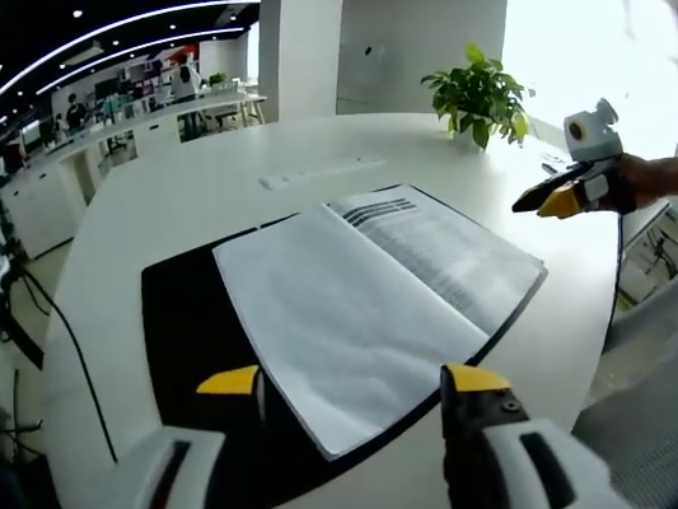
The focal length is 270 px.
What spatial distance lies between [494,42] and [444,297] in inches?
108.72

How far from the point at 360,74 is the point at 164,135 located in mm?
2473

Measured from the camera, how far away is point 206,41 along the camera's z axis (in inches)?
177.99

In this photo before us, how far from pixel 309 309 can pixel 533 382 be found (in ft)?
0.79

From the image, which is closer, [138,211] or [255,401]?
[255,401]

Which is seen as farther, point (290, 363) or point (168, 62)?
point (168, 62)

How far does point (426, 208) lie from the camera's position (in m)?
0.42

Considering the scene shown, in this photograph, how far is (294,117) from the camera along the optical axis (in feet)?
8.70

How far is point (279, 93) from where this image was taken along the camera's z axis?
2.37 meters

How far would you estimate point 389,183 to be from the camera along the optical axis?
0.51 meters

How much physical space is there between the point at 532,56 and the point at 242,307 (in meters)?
2.79

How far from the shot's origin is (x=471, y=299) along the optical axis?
264 mm

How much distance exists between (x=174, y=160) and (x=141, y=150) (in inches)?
62.61

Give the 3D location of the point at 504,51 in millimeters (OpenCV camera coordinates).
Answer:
(1506, -1878, 1583)

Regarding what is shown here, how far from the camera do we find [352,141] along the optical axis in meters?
0.75

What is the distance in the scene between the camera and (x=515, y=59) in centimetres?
154.3

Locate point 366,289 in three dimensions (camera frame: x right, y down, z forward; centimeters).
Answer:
(2.9, 3.7, 28.1)

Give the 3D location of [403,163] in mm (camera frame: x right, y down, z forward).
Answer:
(156, -220, 610)

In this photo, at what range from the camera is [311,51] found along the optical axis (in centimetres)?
222.7

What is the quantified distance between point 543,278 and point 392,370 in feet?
0.89

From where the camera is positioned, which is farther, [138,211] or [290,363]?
[138,211]

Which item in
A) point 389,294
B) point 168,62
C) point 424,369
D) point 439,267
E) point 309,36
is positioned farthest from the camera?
point 168,62

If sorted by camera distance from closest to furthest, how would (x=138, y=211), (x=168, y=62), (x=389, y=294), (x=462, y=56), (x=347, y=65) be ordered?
(x=389, y=294) → (x=138, y=211) → (x=462, y=56) → (x=347, y=65) → (x=168, y=62)
